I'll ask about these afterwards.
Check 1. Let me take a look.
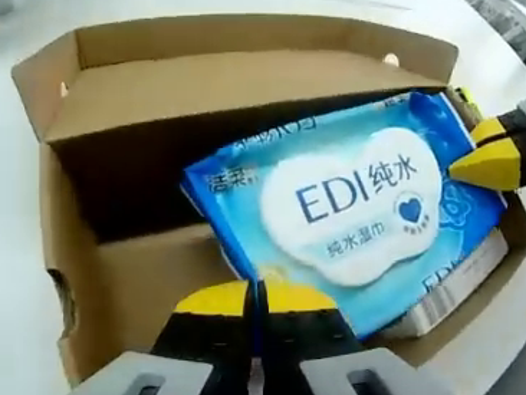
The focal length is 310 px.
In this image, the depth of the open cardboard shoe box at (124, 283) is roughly 179 millimeters.
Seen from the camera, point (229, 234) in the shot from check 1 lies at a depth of 126 millimeters.
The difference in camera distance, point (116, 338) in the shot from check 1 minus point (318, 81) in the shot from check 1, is -34 millimeters.
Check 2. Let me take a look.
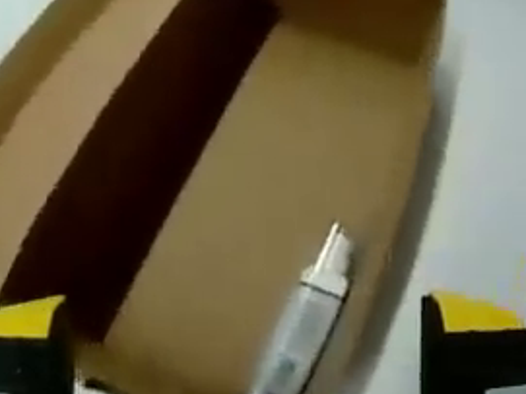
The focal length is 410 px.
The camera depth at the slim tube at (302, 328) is 212 millimeters.
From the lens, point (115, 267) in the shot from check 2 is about 249 millimeters away.
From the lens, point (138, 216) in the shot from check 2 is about 257 millimeters away.
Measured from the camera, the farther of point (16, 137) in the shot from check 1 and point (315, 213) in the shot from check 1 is point (16, 137) in the shot from check 1.
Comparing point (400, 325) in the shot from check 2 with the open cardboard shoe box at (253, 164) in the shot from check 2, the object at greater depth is the open cardboard shoe box at (253, 164) in the shot from check 2.
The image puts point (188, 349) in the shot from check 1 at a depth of 72 millimeters.
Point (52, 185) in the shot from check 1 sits 113 millimeters from the camera.
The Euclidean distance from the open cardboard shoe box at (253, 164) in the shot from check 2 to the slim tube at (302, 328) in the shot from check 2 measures 117 millimeters.
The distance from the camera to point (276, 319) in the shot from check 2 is 241 millimeters.
